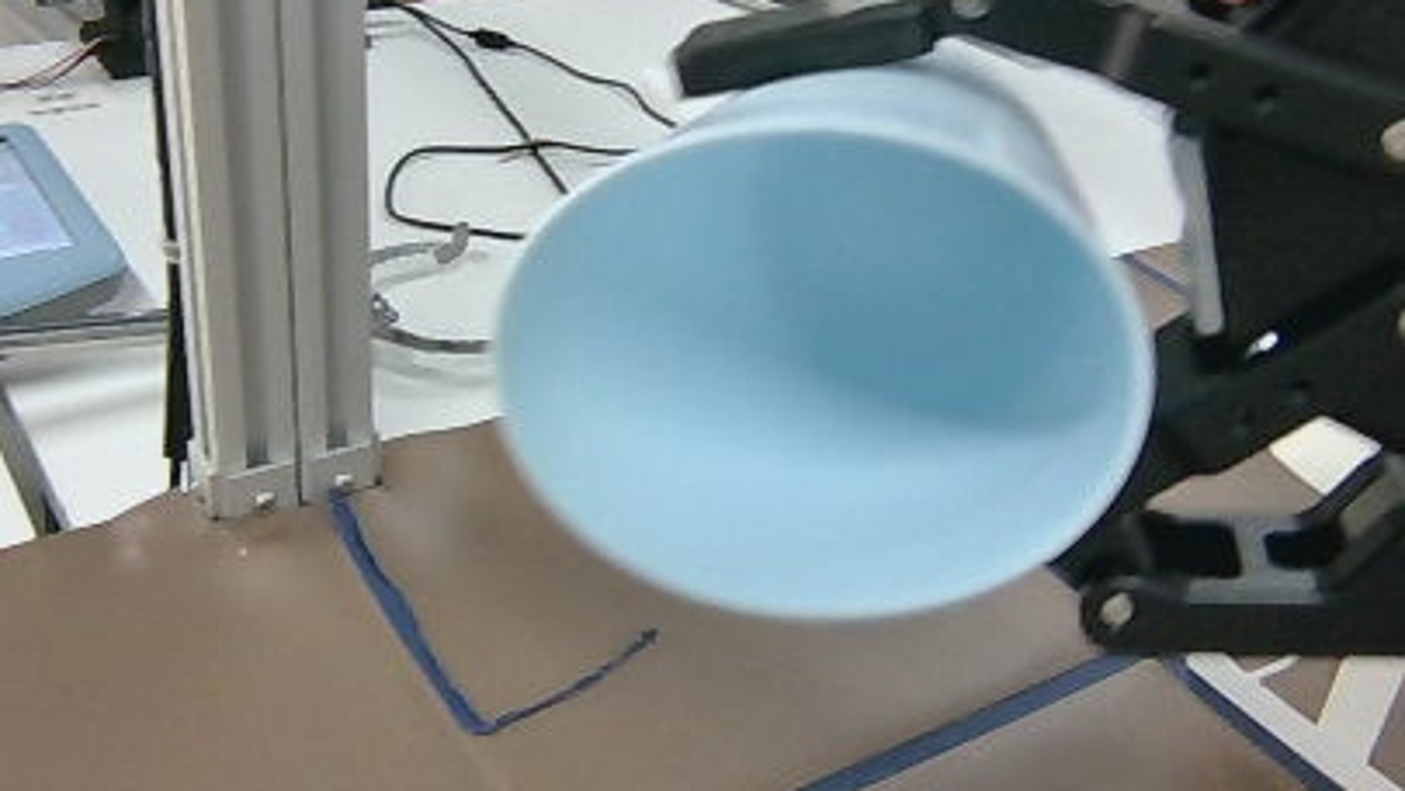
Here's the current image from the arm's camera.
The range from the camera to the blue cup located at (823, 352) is 235 mm.
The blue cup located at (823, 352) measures 81 mm across.
